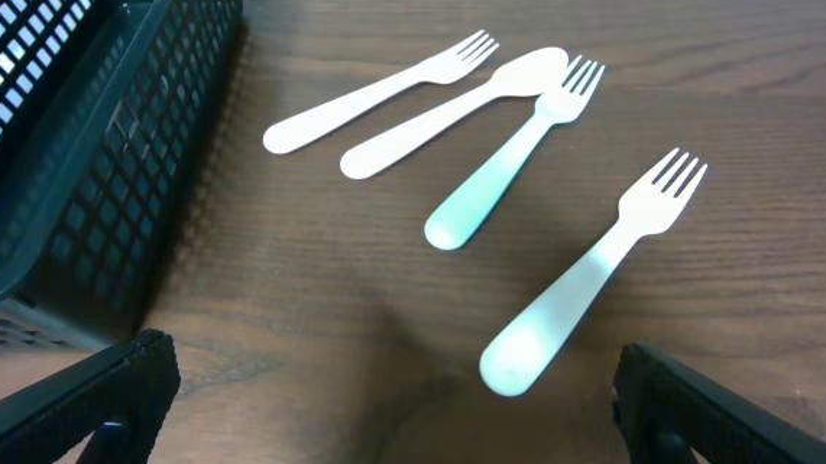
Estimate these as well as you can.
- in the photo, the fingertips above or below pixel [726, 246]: below
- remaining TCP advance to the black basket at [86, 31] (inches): 10.6
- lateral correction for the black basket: left
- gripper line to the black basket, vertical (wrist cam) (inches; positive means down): -1.8
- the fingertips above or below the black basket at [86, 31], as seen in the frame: below
